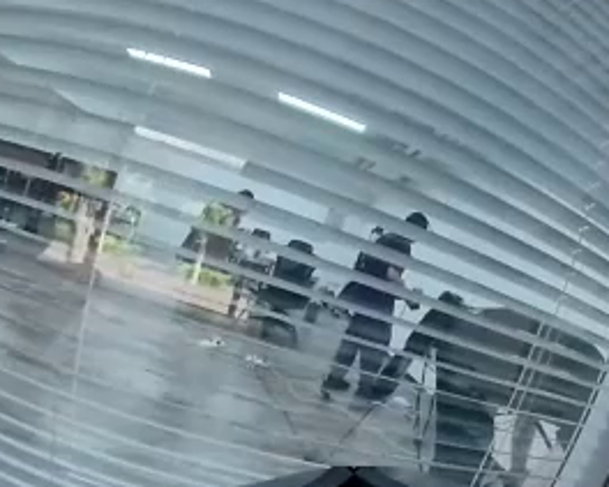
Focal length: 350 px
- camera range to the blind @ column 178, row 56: 23 cm
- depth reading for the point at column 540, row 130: 25 cm
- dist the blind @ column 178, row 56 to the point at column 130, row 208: 11 cm
